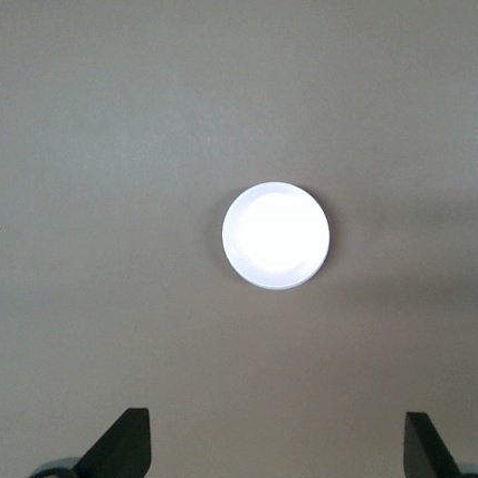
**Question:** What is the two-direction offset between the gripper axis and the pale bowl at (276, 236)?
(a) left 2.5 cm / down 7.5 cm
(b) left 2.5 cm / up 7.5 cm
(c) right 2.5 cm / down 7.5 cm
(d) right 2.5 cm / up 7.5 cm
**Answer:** b

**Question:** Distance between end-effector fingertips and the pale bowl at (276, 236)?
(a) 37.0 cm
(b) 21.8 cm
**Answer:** a

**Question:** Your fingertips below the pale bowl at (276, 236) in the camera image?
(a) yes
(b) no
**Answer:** a

